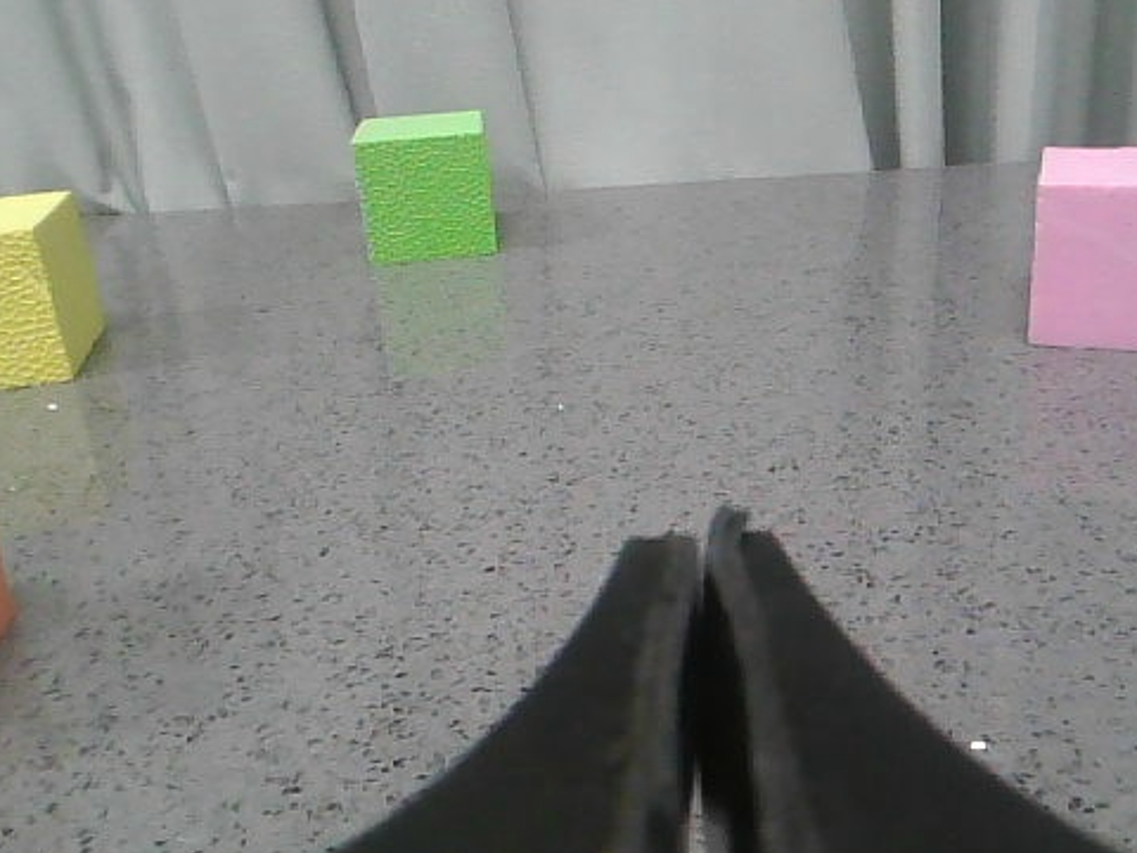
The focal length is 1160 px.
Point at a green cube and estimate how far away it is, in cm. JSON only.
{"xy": [425, 169], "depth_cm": 54.8}
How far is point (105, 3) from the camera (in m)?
0.652
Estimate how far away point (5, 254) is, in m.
0.423
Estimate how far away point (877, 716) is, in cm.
8.1
